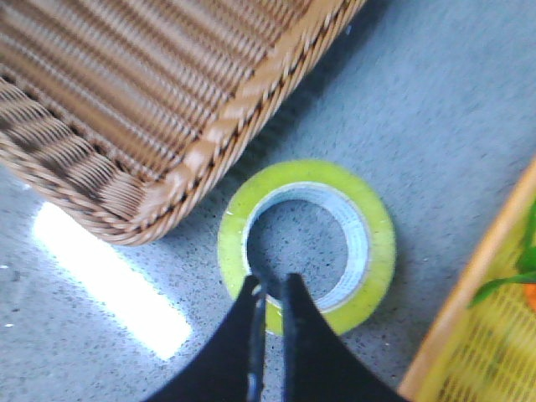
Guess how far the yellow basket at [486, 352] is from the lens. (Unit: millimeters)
283
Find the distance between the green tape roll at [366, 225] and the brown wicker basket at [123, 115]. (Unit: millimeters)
187
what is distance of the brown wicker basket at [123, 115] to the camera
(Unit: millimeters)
297
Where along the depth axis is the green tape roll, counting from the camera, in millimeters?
256
